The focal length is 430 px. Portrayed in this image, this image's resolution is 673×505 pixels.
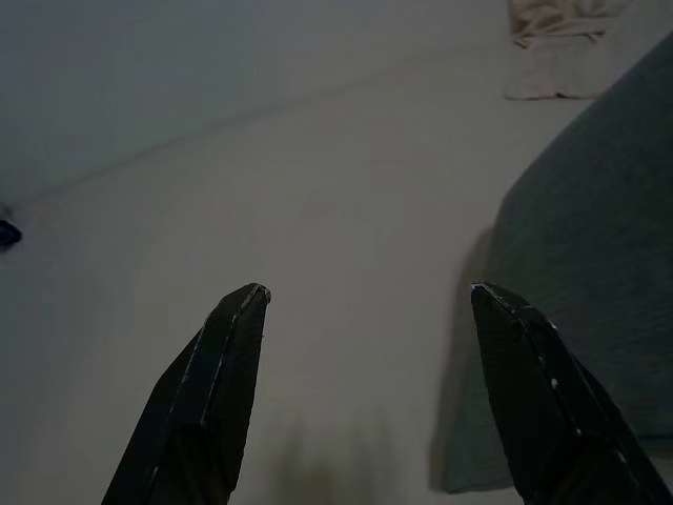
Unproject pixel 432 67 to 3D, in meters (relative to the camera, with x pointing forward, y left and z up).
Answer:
(0.828, -0.178, 0.355)

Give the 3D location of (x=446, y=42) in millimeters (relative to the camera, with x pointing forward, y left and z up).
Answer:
(838, -208, 410)

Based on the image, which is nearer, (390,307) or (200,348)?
(200,348)

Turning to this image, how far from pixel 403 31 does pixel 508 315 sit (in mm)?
851

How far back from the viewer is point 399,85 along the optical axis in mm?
810

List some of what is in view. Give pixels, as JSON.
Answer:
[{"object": "pillow", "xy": [590, 273]}]

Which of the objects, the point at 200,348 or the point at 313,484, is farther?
the point at 313,484

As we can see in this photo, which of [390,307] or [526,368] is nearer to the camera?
[526,368]

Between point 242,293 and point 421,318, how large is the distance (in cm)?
28.9

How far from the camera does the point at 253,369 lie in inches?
3.92

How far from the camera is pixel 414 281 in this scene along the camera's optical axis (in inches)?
15.95

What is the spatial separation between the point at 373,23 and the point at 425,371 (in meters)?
0.70

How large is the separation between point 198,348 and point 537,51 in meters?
0.90

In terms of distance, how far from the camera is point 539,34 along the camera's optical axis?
803mm

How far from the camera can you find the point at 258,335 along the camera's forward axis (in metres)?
0.11

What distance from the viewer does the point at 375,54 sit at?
83.0 centimetres

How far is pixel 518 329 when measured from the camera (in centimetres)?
8.7

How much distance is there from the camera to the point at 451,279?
1.310ft
